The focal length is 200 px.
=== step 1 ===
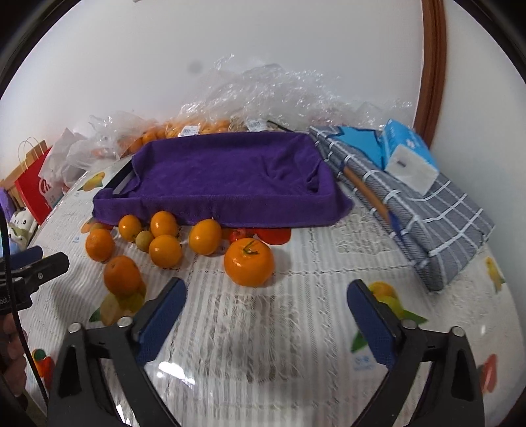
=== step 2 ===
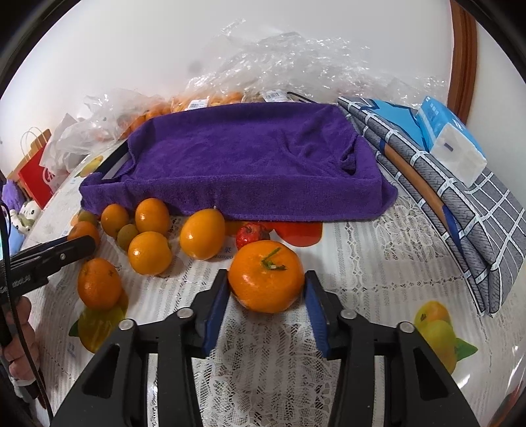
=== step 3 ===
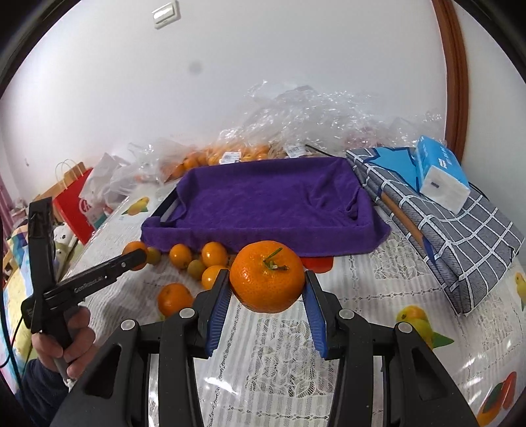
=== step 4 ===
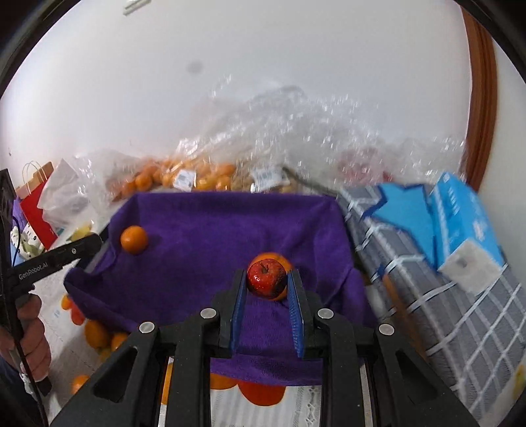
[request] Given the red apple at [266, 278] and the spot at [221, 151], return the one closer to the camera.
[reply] The red apple at [266, 278].
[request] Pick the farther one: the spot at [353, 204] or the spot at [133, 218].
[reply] The spot at [133, 218].
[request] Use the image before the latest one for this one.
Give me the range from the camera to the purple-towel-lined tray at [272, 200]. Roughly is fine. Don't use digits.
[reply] Three hundred thirty millimetres.
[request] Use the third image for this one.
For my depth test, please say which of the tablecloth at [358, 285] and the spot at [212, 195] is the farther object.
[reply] The spot at [212, 195].
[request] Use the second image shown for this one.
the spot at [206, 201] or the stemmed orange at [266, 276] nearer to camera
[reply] The stemmed orange at [266, 276].
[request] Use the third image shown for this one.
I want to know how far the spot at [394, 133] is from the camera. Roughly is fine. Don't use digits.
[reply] Three hundred ninety-three millimetres.
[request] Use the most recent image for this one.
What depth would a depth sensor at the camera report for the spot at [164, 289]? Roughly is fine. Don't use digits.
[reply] One hundred ninety-two millimetres.
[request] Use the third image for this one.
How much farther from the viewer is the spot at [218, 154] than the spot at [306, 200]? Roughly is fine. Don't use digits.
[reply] One hundred seventy-six millimetres.
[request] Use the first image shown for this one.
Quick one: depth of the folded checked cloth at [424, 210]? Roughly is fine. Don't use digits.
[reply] Two hundred seventeen millimetres.
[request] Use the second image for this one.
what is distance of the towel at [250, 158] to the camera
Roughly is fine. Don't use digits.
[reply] Two hundred twenty millimetres.
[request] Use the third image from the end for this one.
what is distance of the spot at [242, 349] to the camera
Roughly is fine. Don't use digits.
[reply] One hundred millimetres.
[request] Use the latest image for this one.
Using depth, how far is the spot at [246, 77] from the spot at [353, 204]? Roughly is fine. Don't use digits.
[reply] Three hundred eight millimetres.
